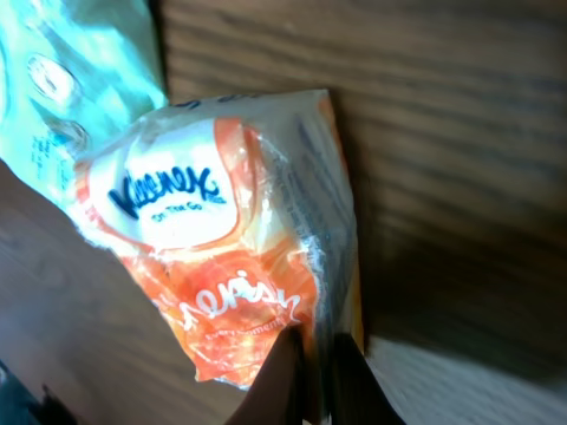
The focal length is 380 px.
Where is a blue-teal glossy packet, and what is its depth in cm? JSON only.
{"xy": [59, 76], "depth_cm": 9.8}
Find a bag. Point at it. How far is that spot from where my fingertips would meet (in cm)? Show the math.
Where the fingertips would meet: at (326, 351), depth ≈ 9.5 cm
Bag: at (214, 200), depth ≈ 7.4 cm
Ahead = object depth − fingertip depth = 7.4 − 9.5 = -2.1 cm
Right of the fingertips ≈ -2.2 cm
Down from the fingertips ≈ -3.7 cm
Total distance = √(ahead² + right² + down²) = √((-2.1)² + (-2.2)² + (-3.7)²) = 4.8 cm
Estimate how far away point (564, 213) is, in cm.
6.7
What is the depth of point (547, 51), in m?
0.06
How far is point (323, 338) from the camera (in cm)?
8.1
